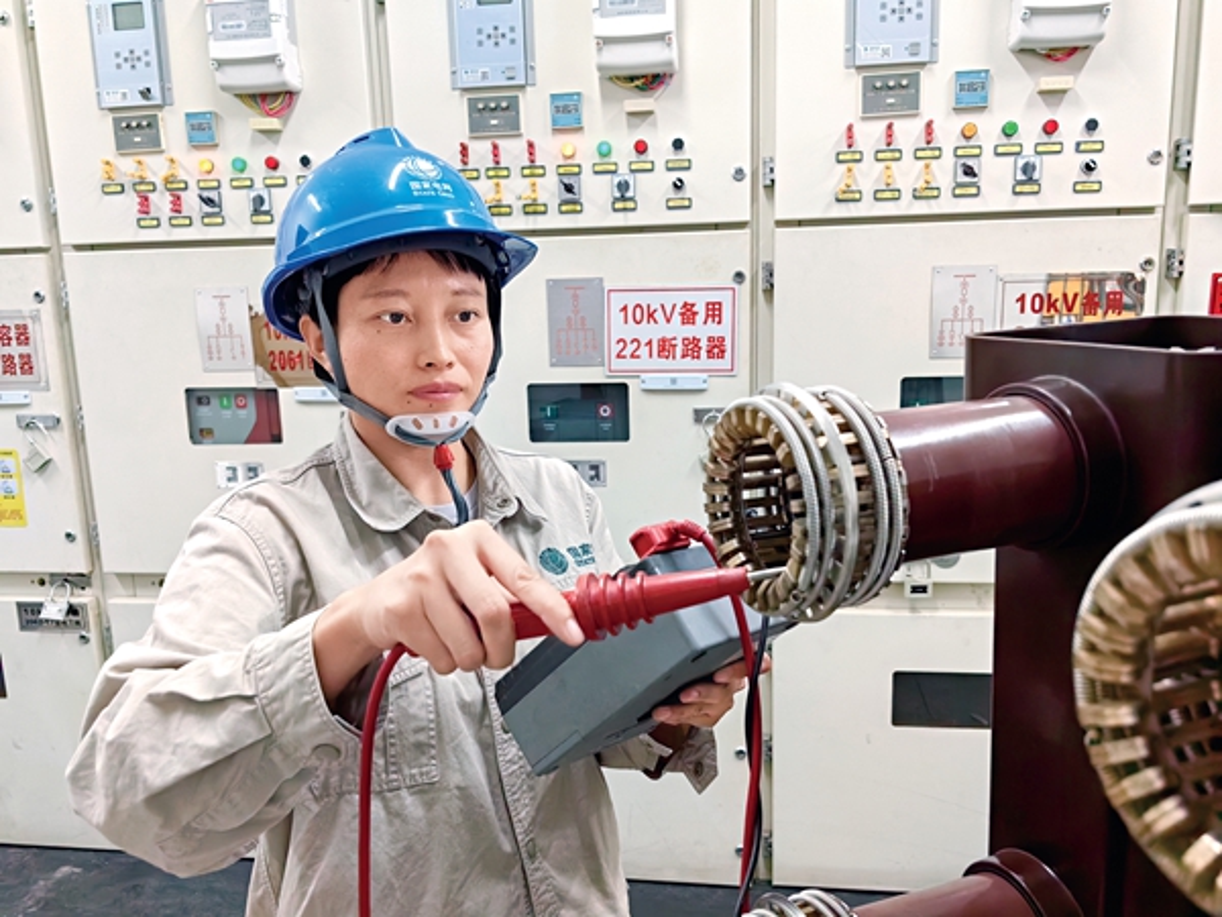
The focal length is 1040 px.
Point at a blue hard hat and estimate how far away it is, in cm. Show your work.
Pixel: (381, 221)
Endpoints: (275, 241), (481, 200)
Size in the image = sqrt((481 - 275)**2 + (241 - 200)**2) = 210 px
Physical size ~ 20.5 cm
Distance from the camera = focal length * physical size / size in the image = 1040 * 20.5 / 210 = 101.5 cm
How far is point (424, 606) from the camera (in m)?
0.657
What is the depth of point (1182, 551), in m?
0.384
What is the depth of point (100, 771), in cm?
77.1
